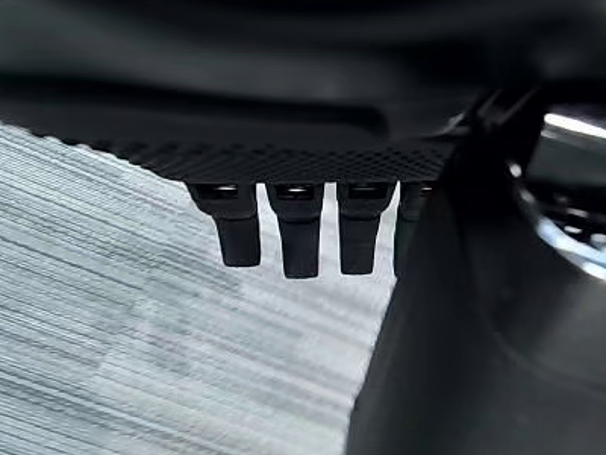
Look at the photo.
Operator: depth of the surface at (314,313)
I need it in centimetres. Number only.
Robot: 59.7
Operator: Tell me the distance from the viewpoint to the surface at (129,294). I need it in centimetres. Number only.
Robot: 57.7
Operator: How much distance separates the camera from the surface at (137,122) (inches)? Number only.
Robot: 2.6
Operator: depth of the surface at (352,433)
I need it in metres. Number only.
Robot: 0.086
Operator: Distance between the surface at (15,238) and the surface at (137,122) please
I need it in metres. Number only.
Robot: 0.605
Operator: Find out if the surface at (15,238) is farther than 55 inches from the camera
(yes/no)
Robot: No.
